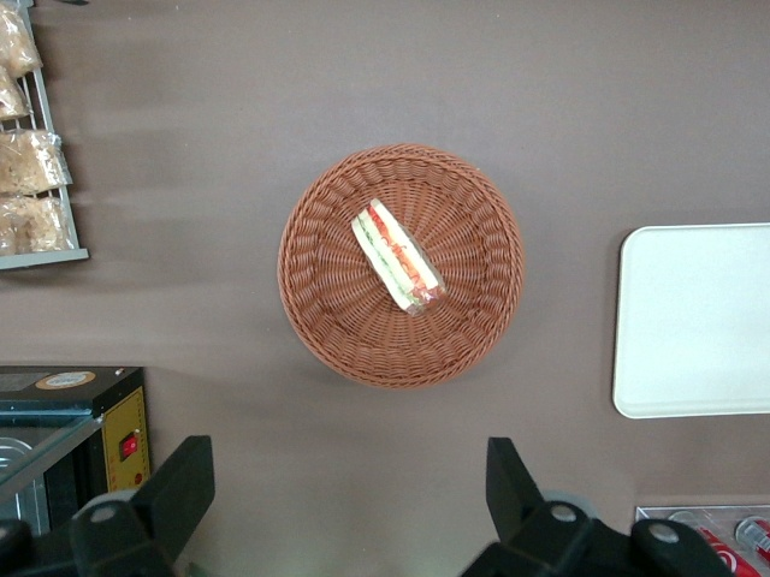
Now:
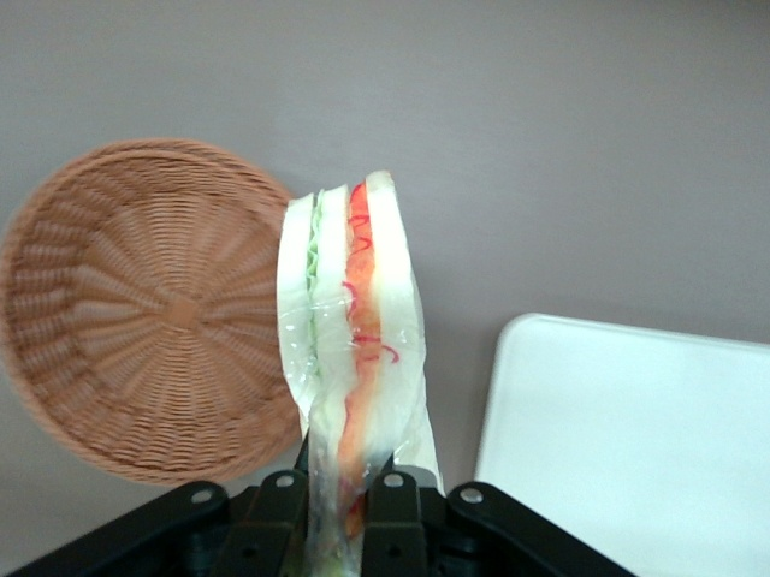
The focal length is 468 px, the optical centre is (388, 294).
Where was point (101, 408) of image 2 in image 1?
[350, 346]
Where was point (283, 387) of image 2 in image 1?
[474, 309]
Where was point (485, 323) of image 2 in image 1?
[606, 239]
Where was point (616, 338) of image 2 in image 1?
[701, 233]
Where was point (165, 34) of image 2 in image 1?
[353, 71]
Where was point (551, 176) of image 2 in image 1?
[640, 125]
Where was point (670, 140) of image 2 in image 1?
[723, 82]
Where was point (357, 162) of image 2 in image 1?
[502, 140]
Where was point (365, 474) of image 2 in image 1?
moved
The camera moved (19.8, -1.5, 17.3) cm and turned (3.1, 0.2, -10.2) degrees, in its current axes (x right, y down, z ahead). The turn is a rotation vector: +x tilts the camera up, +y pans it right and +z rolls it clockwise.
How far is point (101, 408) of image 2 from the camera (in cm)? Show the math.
Same point in image 1: (350, 346)
Lens distortion: small
Corrected for the turn = (350, 346) rotated by (-3.1, -0.2, 10.2) degrees = (337, 364)
Parallax in x = 337 − 101 = 236 px
Pixels from centre = 337 − 388 = -51 px
Depth = (focal length × move right − pixels from centre × move ahead) / parallax = (468 × 19.8 − (-51) × 17.3) / 236 = (9266.4 − (-882.3)) / 236 = 10148.7 / 236 = 43.0 cm
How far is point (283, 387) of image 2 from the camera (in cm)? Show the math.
Same point in image 1: (474, 309)
Lens distortion: small
Corrected for the turn = (474, 309) rotated by (-3.1, -0.2, 10.2) degrees = (466, 349)
Parallax in x = 466 − 283 = 183 px
Pixels from centre = 466 − 388 = 78 px
Depth = (focal length × move right − pixels from centre × move ahead) / parallax = (468 × 19.8 − 78 × 17.3) / 183 = (9266.4 − 1349.4) / 183 = 7917 / 183 = 43.3 cm
